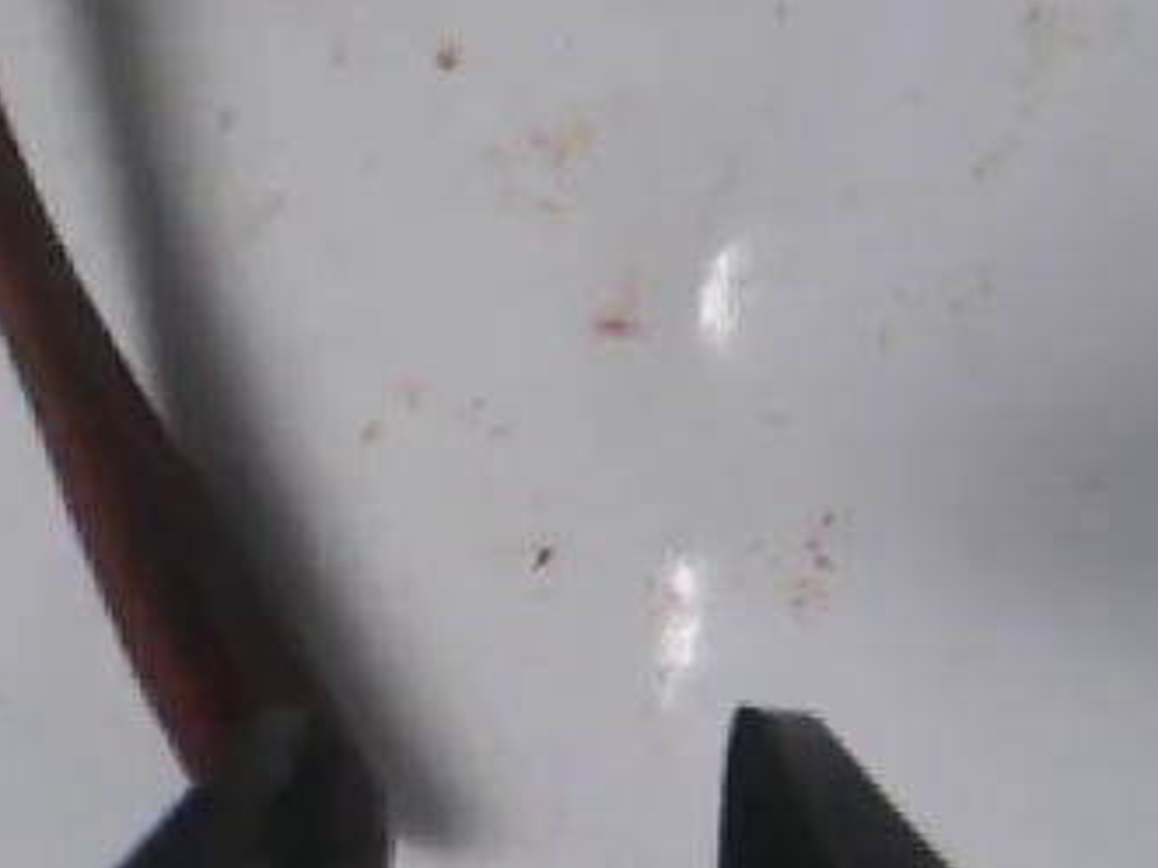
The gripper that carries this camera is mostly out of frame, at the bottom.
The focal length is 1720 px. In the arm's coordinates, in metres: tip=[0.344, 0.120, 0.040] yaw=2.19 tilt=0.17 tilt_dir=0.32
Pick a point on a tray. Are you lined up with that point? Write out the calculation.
Tray: at (911, 176)
Spot straight below the gripper: (563, 437)
Gap right in the picture ≈ 0.031 m
Gap up in the picture ≈ 0.027 m
Picture right, in the arm's axes = (cos(yaw), sin(yaw)) = (cos(2.19), sin(2.19)) = (-0.580, 0.814)
Picture up, in the arm's axes = (-sin(yaw), cos(yaw)) = (-0.814, -0.580)
Move = gap right · picture right + gap up · picture up = 0.031 · (-0.580, 0.814) + 0.027 · (-0.814, -0.580) = (-0.040, 0.010) m
Target = tip + move = (0.344, 0.120) + (-0.040, 0.010) = (0.304, 0.130) m
Length of the move = √((-0.040)² + 0.010²) = 0.041 m
Lined up (within 0.02 m)? 0.041 ≥ 0.02, so no
